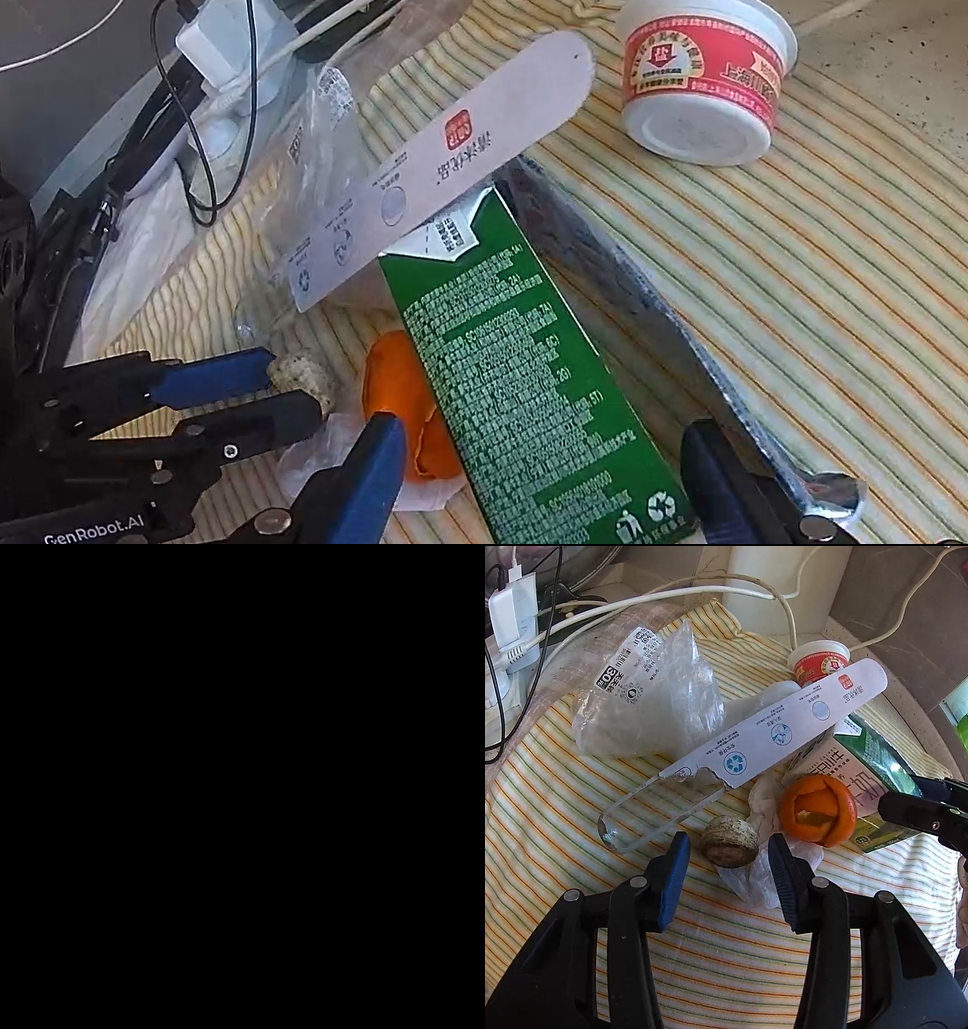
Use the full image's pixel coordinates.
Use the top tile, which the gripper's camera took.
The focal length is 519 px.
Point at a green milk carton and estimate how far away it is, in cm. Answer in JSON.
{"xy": [533, 398], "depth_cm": 11.2}
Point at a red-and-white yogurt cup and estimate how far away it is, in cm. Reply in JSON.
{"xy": [700, 71], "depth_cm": 15.1}
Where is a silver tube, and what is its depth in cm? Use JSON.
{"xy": [704, 371], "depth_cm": 14.2}
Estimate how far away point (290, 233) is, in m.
0.242
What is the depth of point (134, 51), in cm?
46.4
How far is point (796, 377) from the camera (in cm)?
15.2
